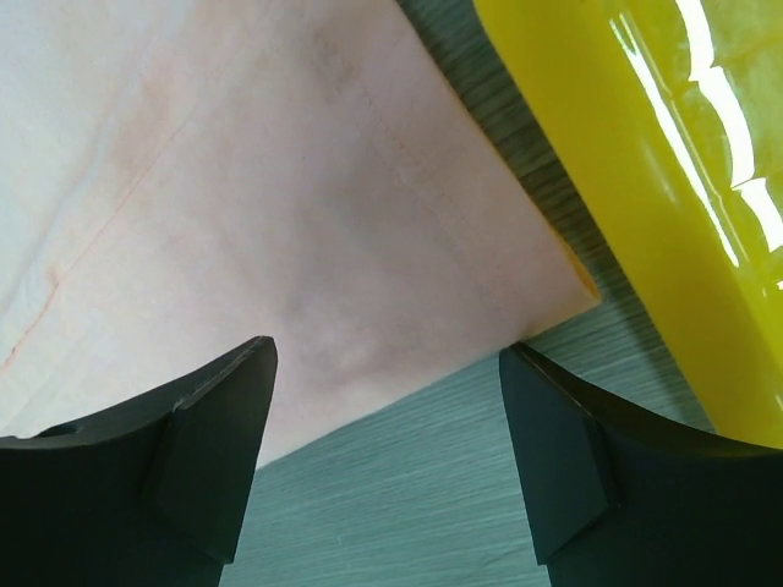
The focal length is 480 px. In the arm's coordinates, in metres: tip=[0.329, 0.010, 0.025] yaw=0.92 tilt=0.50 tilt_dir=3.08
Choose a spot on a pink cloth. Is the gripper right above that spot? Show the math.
Pink cloth: at (226, 171)
Spot straight below the gripper: (396, 330)
Error right in the picture ≈ -0.055 m
Error up in the picture ≈ 0.049 m
Picture right, in the arm's axes = (cos(yaw), sin(yaw)) = (cos(0.92), sin(0.92)) = (0.606, 0.796)
Picture up, in the arm's axes = (-sin(yaw), cos(yaw)) = (-0.796, 0.606)
Move = error right × picture right + error up × picture up = -0.055 × (0.606, 0.796) + 0.049 × (-0.796, 0.606) = (-0.072, -0.014) m
New position = tip + move = (0.329, 0.010) + (-0.072, -0.014) = (0.257, -0.004) m
Length of the move = √((-0.072)² + (-0.014)²) = 0.073 m
Lined up (within 0.02 m)? 0.073 ≥ 0.02, so no
